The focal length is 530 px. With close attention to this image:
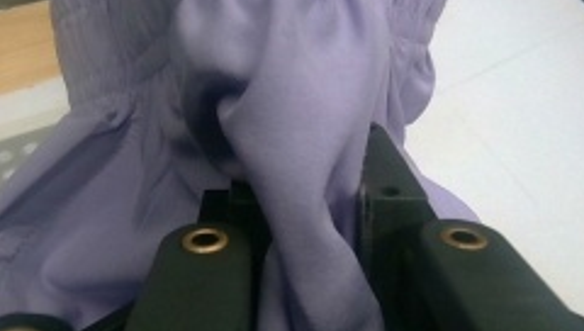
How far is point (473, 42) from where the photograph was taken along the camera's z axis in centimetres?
55.6

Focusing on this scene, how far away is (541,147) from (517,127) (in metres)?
0.028

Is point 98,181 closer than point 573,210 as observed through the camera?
Yes

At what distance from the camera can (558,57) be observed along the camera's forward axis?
58.1 centimetres

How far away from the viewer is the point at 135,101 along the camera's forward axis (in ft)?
0.447

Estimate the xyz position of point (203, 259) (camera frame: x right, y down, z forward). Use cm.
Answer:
(-1.2, 1.3, 7.3)

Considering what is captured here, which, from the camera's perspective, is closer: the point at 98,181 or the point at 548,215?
the point at 98,181

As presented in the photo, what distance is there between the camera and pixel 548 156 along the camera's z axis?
1.629ft

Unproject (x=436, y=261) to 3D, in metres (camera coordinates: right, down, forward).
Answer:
(0.020, 0.014, 0.074)

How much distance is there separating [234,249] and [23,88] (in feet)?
1.244

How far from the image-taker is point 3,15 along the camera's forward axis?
448mm

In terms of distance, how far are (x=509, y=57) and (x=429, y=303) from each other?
54.3 cm

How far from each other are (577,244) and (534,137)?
4.31 inches

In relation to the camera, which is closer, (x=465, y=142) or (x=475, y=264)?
(x=475, y=264)

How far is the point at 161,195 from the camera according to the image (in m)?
0.114

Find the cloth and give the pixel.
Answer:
(298, 13)

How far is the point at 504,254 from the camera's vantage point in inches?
2.97

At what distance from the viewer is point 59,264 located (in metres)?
0.112
